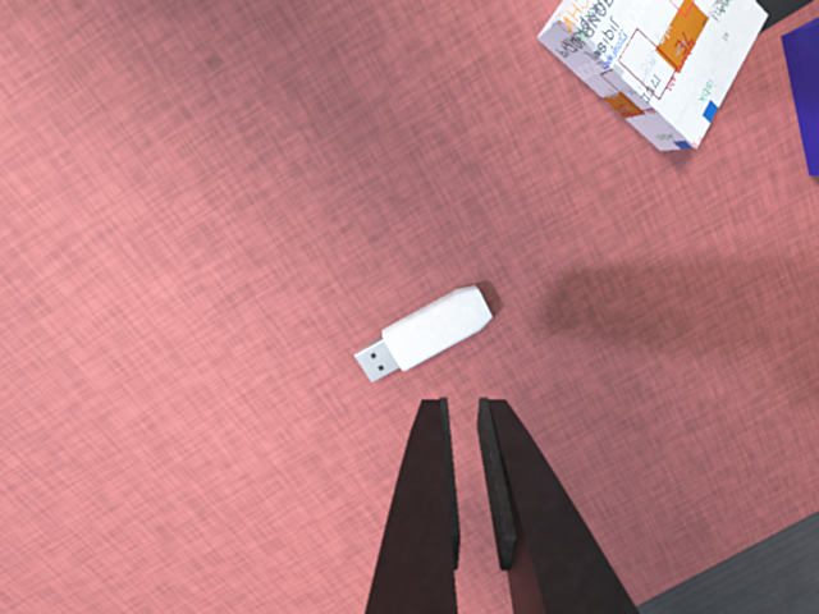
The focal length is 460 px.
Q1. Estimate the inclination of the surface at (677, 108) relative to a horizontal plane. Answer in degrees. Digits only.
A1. 19

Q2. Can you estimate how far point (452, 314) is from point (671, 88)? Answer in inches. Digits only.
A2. 3.7

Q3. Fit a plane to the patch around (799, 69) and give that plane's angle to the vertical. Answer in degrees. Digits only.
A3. 0

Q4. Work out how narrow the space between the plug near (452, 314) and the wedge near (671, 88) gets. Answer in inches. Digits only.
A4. 2.9

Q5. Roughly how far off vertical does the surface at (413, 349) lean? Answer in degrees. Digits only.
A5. 90

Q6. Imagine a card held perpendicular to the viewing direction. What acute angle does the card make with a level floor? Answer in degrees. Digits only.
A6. 17

